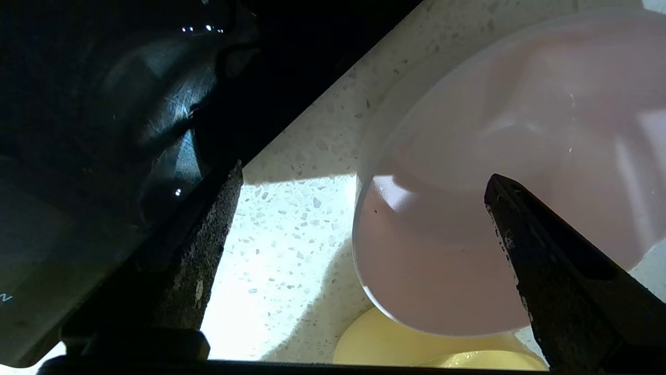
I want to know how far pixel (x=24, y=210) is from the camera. 0.123 meters
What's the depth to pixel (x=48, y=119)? 0.109 meters
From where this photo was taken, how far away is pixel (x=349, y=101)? 0.127 meters
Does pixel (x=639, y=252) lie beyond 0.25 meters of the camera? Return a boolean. False
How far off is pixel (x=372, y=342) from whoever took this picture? 0.178 meters
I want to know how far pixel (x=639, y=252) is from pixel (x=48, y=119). 0.221 meters
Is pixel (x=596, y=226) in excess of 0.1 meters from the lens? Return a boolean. True
